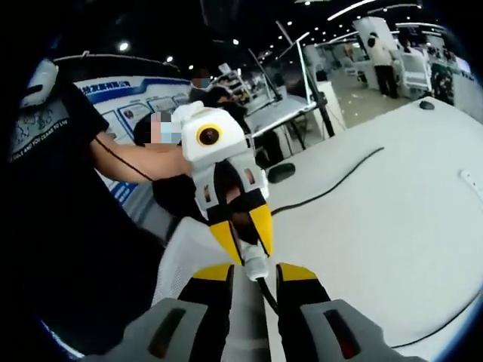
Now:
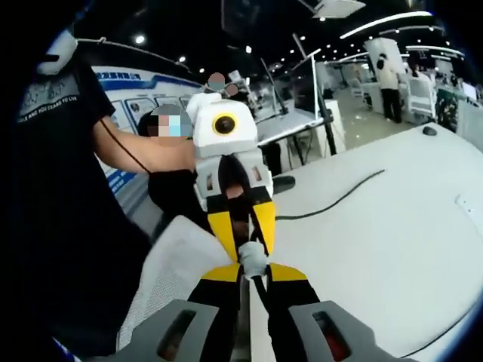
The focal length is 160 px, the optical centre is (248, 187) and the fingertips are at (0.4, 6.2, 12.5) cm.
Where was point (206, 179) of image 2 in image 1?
[203, 191]
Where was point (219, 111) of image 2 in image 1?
[201, 124]
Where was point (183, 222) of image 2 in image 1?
[191, 223]
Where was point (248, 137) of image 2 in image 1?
[236, 141]
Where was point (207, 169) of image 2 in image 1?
[202, 180]
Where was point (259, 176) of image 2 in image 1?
[252, 178]
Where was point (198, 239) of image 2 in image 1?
[207, 237]
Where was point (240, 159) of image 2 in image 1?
[232, 163]
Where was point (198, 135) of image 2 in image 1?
[186, 149]
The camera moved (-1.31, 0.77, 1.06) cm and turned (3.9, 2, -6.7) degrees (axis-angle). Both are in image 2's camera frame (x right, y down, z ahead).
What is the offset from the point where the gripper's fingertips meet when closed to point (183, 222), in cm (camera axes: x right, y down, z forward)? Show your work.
Same point in image 1: (191, 223)
Lens distortion: small
With the camera's turn undone = (191, 223) rotated by (-3.9, -2, 6.7) degrees = (179, 228)
Disparity in y = 228 − 222 = 6 px, too small to triangulate
Estimated depth ≈ 31.2 cm
Right of the camera ≈ -13.7 cm
Down from the camera ≈ 7.3 cm
Offset = (right, down, depth) − fingertips = (-13.7, 7.3, 31.2) − (0.4, 6.2, 12.5) = (-14.1, 1.1, 18.7) cm
Between the fingers? no
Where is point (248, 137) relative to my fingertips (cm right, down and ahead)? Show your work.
Same point in image 1: (236, 141)
Lens distortion: too large to triangulate
Estimated depth ≈ 18.3 cm
Right of the camera ≈ 0.0 cm
Down from the camera ≈ -5.9 cm
Offset = (right, down, depth) − fingertips = (0.0, -5.9, 18.3) − (0.4, 6.2, 12.5) = (-0.4, -12.1, 5.8) cm
Between the fingers? no
